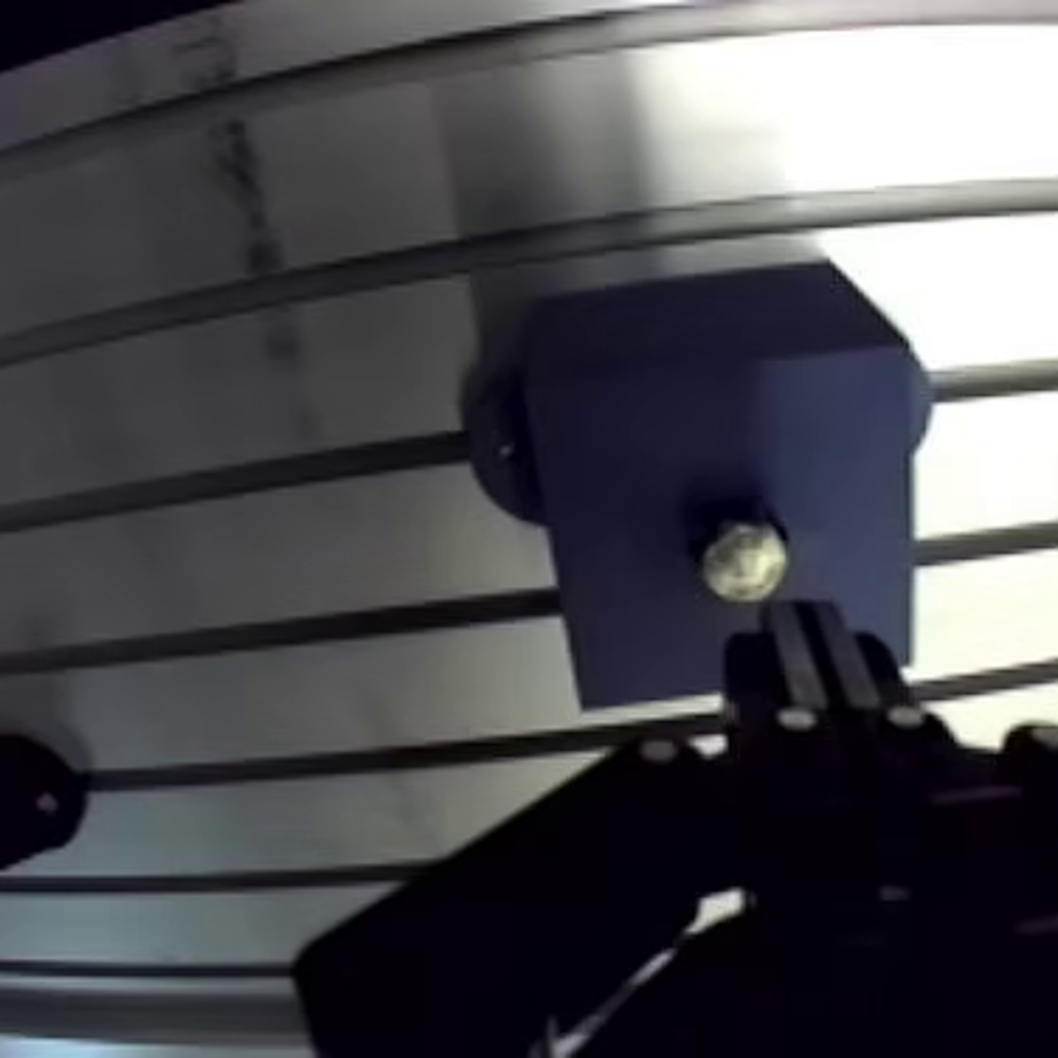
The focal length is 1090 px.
If the robot was trying to centre the dark blue block at column 724, row 386, did its aim overshoot to the left? Yes.
If you crop this photo from the top edge downward, is the dark blue block at column 724, row 386 the last of the two to be cut away, compared with the small round metallic bolt at column 744, row 555? No.
Measured horizontally, which side edge of the photo is a shorter distance from the dark blue block at column 724, row 386: right or left? Right.
If one sentence says the small round metallic bolt at column 744, row 555 is not left of centre and another says the small round metallic bolt at column 744, row 555 is not right of centre, which sentence is correct, the first or the second? The first.
